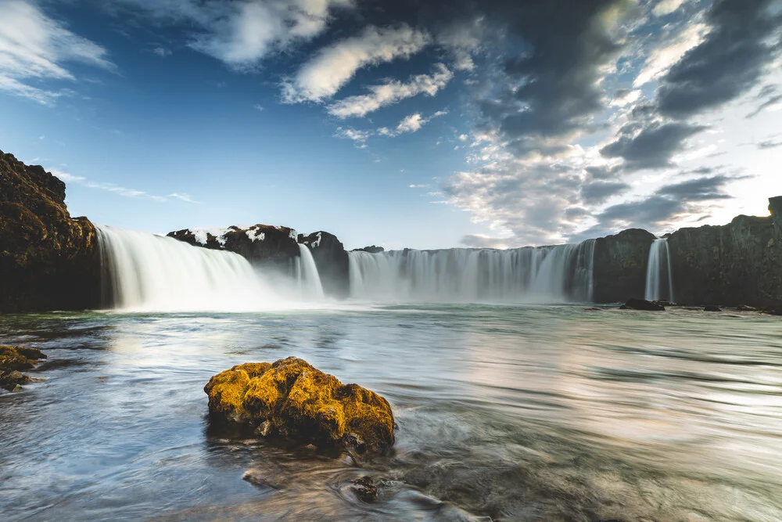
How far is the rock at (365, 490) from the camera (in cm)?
255.7
